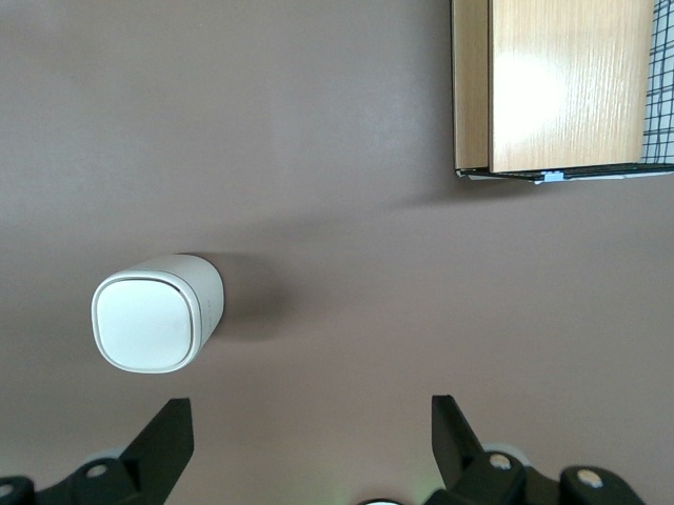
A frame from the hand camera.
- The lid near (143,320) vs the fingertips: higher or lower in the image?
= higher
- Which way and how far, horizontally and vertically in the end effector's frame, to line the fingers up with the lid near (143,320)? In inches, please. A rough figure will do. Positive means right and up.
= (-9, -3)
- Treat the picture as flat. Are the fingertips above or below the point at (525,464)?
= above
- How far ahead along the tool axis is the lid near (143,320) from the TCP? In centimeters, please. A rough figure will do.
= 32
